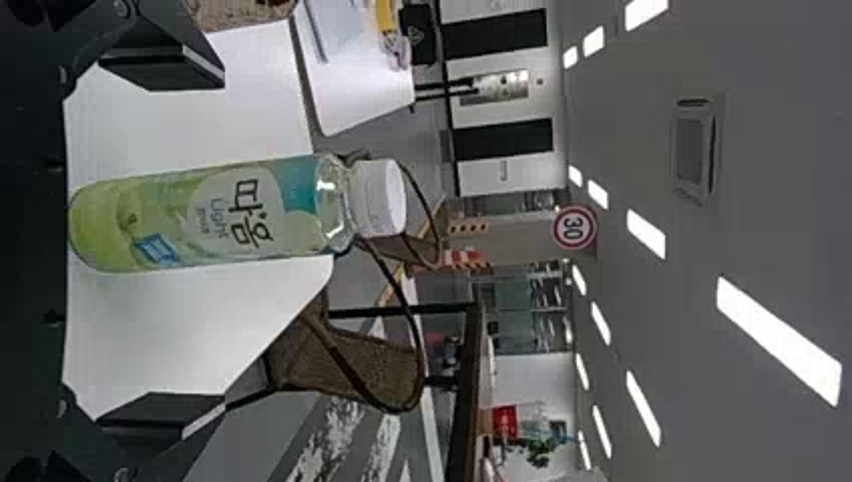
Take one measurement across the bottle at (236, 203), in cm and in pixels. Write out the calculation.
Physical span ≈ 4.9 cm
Edge pixels: (233, 166), (241, 260)
Span in pixels = √((241 − 233)² + (260 − 166)²) = 94 px
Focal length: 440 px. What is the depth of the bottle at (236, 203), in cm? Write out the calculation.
Distance from the camera = focal length × physical span ÷ span in pixels = 440 × 4.9 ÷ 94 = 22.9 cm
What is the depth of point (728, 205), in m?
3.25
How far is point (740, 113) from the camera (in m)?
2.98
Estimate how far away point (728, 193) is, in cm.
322.8
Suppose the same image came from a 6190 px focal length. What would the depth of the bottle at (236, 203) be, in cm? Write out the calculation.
Distance from the camera = focal length × physical span ÷ span in pixels = 6190 × 4.9 ÷ 94 = 322.7 cm
